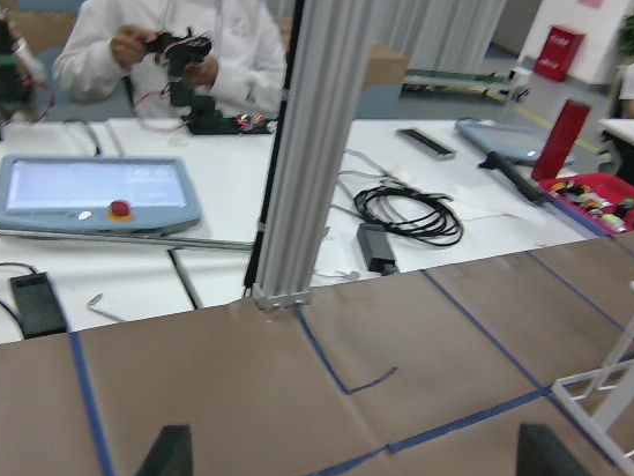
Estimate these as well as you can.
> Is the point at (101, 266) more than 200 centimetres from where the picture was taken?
No
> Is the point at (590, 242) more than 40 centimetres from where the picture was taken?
Yes
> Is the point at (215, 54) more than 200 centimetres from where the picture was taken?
No
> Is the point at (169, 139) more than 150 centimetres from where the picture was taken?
No
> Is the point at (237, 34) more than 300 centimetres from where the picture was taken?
No
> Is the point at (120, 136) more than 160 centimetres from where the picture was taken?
No
